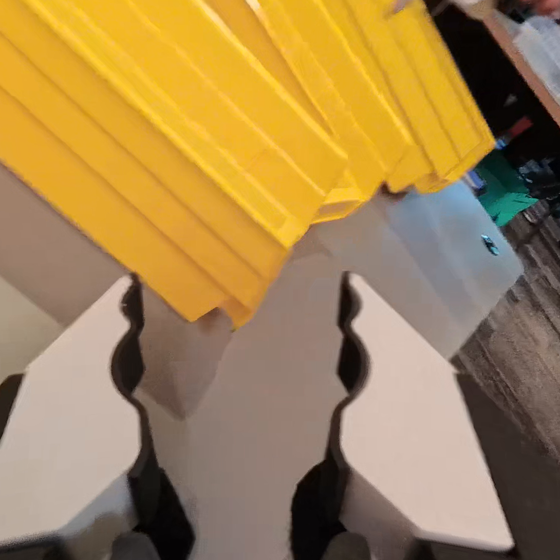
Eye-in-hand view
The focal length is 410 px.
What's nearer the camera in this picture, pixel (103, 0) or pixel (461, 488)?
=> Looks like pixel (461, 488).
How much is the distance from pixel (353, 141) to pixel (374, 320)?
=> About 278 mm.
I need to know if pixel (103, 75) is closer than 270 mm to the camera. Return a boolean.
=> True
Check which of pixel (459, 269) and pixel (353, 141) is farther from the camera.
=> Pixel (459, 269) is farther.
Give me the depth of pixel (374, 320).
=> Approximately 111 mm.
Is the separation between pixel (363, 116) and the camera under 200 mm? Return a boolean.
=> False
